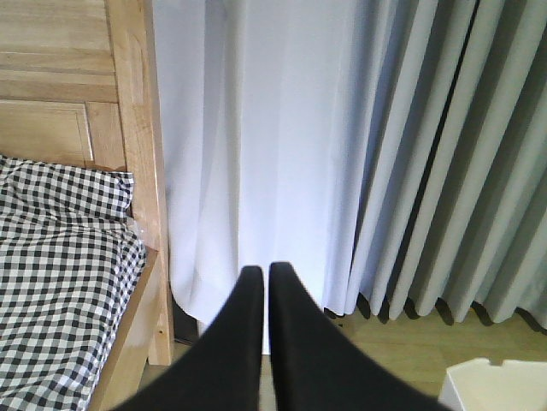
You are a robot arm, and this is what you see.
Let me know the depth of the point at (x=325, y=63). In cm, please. Looking through the camera, the point at (x=325, y=63) is about 88.8 centimetres away.
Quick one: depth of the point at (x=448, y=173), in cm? The distance from the camera to the point at (x=448, y=173) comes out to 117.8 centimetres.
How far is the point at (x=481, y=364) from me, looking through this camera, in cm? The point at (x=481, y=364) is at a depth of 68.2 centimetres.
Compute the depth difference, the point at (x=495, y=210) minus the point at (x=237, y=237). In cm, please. The depth gap between the point at (x=237, y=237) and the farther point at (x=495, y=210) is 16.9 centimetres.
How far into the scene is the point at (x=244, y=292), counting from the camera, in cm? Relative to the camera, the point at (x=244, y=292) sits at a depth of 9.9 centimetres.
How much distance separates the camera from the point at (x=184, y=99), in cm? The point at (x=184, y=99) is at a depth of 94.8 centimetres.
